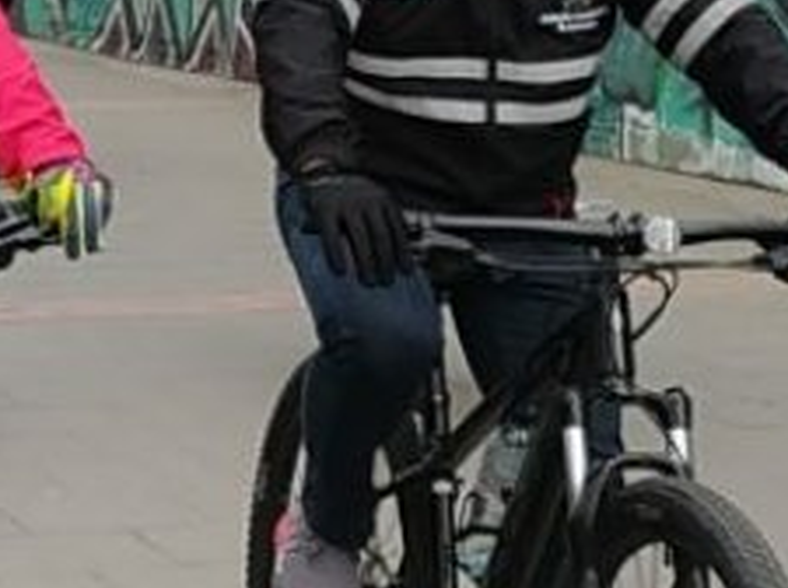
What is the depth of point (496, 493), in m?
4.00
